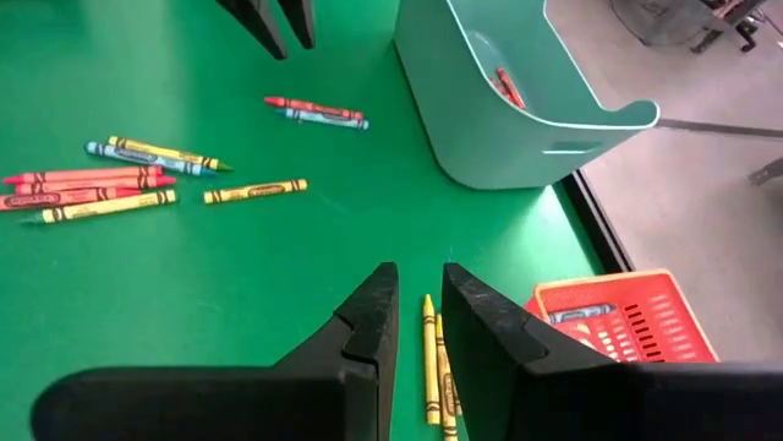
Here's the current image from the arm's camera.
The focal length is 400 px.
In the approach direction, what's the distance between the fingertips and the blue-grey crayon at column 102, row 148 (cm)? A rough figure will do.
19 cm ahead.
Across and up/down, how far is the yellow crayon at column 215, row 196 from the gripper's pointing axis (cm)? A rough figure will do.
Move 14 cm left and 4 cm down.
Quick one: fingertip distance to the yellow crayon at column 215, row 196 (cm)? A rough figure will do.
roughly 24 cm
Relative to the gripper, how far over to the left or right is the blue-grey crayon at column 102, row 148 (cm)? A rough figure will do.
It's 22 cm left.
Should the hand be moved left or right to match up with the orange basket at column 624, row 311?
Pretty sure it's right.
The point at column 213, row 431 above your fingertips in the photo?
No.
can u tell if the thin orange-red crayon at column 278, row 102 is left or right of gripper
I'm going with left.
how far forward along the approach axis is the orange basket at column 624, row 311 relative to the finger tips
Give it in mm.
219 mm or so.
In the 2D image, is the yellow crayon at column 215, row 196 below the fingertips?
No.
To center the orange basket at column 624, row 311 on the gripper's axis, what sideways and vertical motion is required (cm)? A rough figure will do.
The gripper should go 21 cm right and 16 cm down.
